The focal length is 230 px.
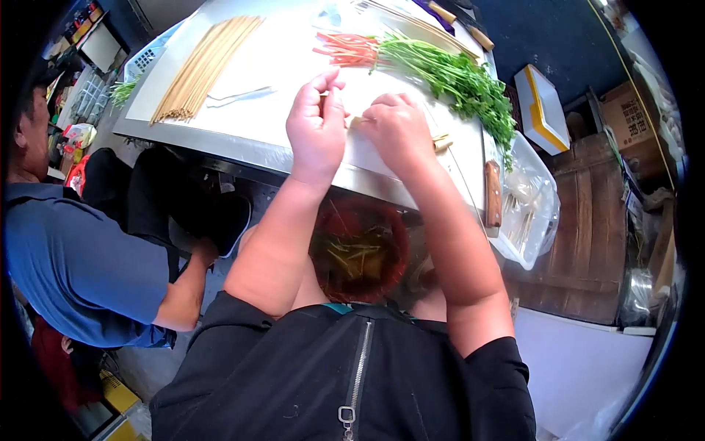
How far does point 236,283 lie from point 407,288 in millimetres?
697

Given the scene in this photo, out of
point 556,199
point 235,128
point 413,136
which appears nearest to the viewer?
point 413,136

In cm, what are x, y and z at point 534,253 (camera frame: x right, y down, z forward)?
(55.2, 11.9, 49.9)

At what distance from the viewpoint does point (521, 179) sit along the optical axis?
1.412 feet

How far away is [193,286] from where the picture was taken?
335 mm

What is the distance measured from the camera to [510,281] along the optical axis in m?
0.82

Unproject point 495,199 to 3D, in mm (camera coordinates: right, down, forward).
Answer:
(255, -25, 334)

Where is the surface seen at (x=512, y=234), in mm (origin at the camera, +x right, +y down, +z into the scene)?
(508, 66, 567)

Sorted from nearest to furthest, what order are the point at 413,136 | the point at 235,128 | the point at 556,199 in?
the point at 413,136
the point at 235,128
the point at 556,199

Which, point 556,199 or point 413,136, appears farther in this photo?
point 556,199

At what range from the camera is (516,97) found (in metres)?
0.68

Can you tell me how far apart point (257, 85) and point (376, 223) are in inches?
17.57

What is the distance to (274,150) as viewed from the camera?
1.040ft

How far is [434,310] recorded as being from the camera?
44.4 cm

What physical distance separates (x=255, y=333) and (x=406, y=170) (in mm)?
268

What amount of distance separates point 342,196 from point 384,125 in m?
0.34

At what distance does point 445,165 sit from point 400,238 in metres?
0.28

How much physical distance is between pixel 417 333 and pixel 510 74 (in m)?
1.12

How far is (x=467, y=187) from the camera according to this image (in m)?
0.34

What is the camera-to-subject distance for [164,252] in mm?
260

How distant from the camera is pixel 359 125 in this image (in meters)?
0.32

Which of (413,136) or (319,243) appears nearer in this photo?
(413,136)
